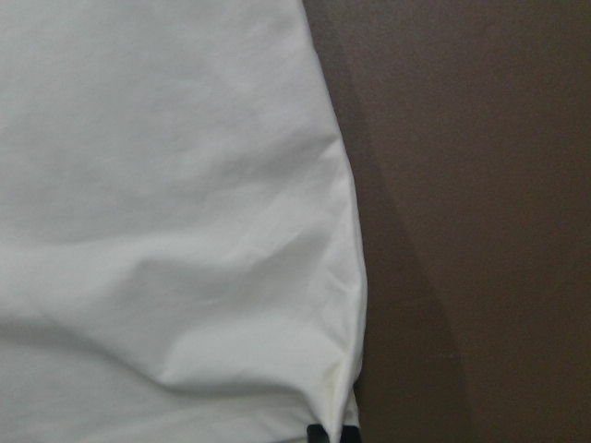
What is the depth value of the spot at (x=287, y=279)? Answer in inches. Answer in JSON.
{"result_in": 6.7}

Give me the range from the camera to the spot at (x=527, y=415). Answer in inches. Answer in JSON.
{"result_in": 6.4}

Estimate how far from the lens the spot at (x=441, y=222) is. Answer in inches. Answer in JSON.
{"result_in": 6.5}

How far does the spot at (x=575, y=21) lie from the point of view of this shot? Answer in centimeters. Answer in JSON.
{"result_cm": 15.8}

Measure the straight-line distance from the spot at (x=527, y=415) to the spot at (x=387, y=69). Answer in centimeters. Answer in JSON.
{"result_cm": 14.3}

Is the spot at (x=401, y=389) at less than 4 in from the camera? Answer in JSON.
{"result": false}

